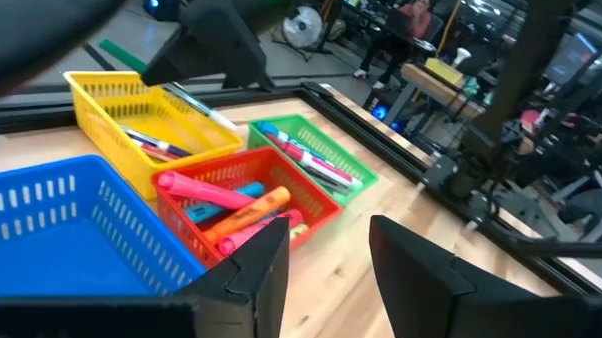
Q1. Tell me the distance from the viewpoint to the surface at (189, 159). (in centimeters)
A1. Its depth is about 29.1 cm.

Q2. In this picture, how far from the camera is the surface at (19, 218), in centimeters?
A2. It's roughly 22.1 cm from the lens.

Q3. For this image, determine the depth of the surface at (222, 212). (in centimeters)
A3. The depth is 32.9 cm.

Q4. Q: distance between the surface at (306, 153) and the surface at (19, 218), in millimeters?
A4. About 264 mm apart.

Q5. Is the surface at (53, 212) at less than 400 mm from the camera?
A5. Yes.

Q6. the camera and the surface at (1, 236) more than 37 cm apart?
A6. No.

